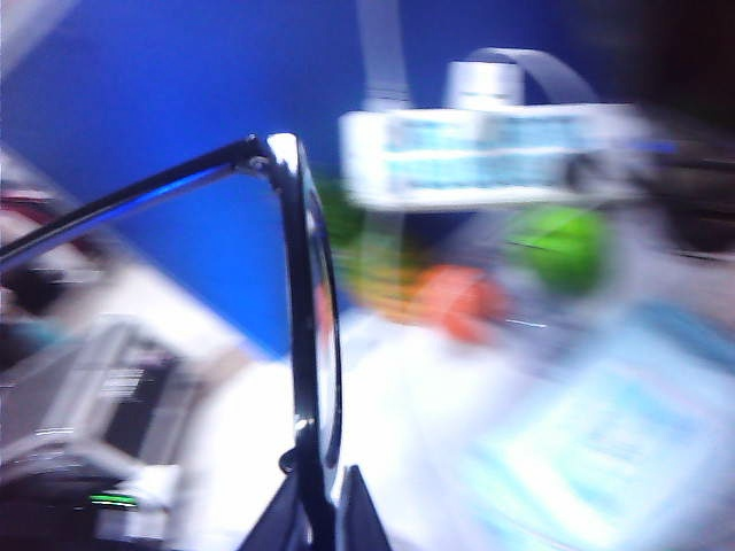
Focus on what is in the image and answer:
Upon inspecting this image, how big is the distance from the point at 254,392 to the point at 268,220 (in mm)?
255

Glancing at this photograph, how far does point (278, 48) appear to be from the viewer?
504mm

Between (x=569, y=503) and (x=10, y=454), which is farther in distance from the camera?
(x=10, y=454)

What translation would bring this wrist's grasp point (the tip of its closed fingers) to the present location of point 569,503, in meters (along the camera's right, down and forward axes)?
(0.135, 0.111, 0.243)

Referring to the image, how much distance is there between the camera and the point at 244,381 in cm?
74.3

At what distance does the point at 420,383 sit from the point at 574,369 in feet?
0.598

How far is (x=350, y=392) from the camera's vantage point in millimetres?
596

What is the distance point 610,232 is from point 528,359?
5.84 inches

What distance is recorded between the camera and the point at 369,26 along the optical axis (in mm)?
511

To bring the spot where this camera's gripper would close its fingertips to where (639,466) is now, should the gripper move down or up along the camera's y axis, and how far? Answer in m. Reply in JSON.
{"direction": "down", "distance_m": 0.083}

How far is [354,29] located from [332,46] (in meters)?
0.026

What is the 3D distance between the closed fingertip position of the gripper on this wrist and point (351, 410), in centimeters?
49.3

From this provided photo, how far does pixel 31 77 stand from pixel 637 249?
57.1cm

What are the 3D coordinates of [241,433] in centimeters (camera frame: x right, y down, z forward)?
(-16.9, 20.4, 67.0)

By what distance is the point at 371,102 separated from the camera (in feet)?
1.796

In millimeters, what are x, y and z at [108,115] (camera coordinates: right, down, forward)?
(-254, -152, 502)

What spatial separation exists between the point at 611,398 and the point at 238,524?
1.362ft

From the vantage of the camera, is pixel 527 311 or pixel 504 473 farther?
pixel 527 311

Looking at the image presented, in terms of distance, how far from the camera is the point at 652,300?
1.302ft

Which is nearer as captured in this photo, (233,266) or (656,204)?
(656,204)

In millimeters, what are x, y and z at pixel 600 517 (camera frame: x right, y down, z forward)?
(139, 150, 323)

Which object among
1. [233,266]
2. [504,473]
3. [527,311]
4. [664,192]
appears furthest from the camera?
[233,266]

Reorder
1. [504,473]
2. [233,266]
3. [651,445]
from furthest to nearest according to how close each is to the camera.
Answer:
1. [233,266]
2. [504,473]
3. [651,445]

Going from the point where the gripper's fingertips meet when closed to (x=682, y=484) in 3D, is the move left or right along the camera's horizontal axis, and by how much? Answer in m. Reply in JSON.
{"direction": "right", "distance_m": 0.190}

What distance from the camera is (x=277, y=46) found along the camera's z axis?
1.648ft

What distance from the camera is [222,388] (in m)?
0.767

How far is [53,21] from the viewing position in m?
0.455
